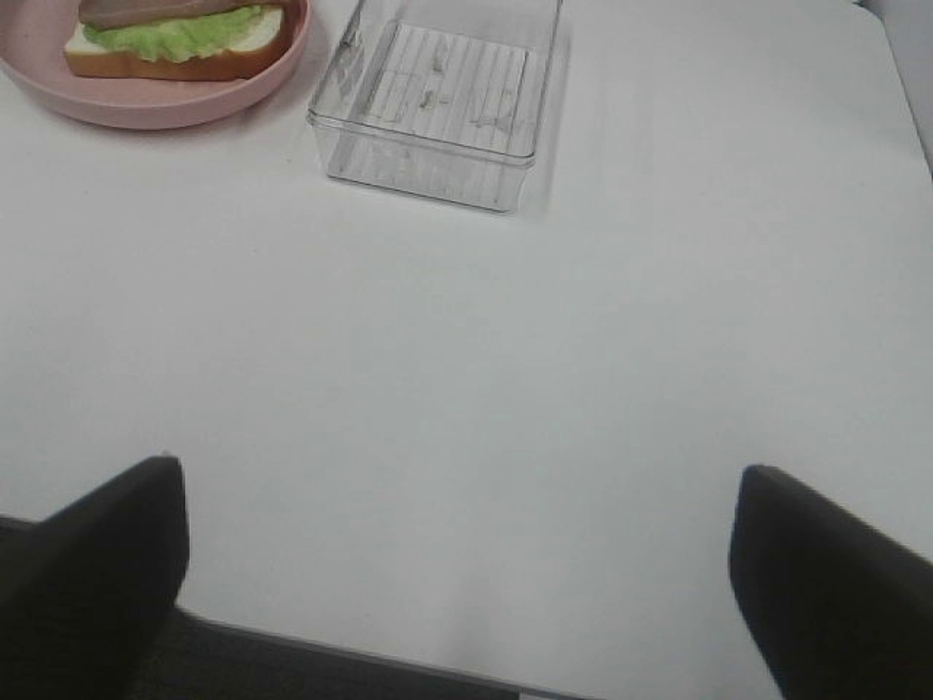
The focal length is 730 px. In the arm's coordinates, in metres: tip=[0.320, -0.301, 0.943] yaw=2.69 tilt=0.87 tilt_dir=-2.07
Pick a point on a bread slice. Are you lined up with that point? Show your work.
Bread slice: at (248, 57)
Spot straight below the gripper: (424, 643)
Offset right in the image ≈ -0.120 m
Offset up in the image ≈ 0.346 m
Image right, in the arm's axes = (cos(yaw), sin(yaw)) = (cos(2.69), sin(2.69)) = (-0.900, 0.436)
Image up, in the arm's axes = (-sin(yaw), cos(yaw)) = (-0.436, -0.900)
Move = offset right × image right + offset up × image up = -0.120 × (-0.900, 0.436) + 0.346 × (-0.436, -0.900) = (-0.043, -0.364) m
New position = tip + move = (0.320, -0.301) + (-0.043, -0.364) = (0.277, -0.665) m
Distance to move = √((-0.043)² + (-0.364)²) = 0.367 m
Lined up (within 0.02 m)? 0.367 ≥ 0.02, so no
